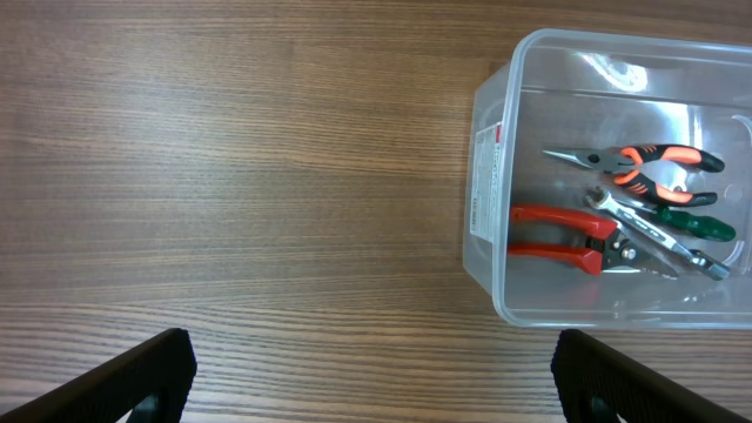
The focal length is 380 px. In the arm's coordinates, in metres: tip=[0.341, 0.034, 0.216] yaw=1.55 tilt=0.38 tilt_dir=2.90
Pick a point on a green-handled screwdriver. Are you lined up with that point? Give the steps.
Green-handled screwdriver: pixel (703, 227)
Spot straight below the gripper: (351, 228)
Error right in the image ≈ 0.319 m
Error up in the image ≈ 0.003 m
Image right, in the arm's axes = (cos(yaw), sin(yaw)) = (cos(1.55), sin(1.55)) = (0.021, 1.000)
Image up, in the arm's axes = (-sin(yaw), cos(yaw)) = (-1.000, 0.021)
Move = error right × image right + error up × image up = 0.319 × (0.021, 1.000) + 0.003 × (-1.000, 0.021) = (0.004, 0.319) m
New position = tip + move = (0.341, 0.034) + (0.004, 0.319) = (0.345, 0.353) m
Length of the move = √(0.004² + 0.319²) = 0.319 m
Lined up (within 0.02 m)? 0.319 ≥ 0.02, so no
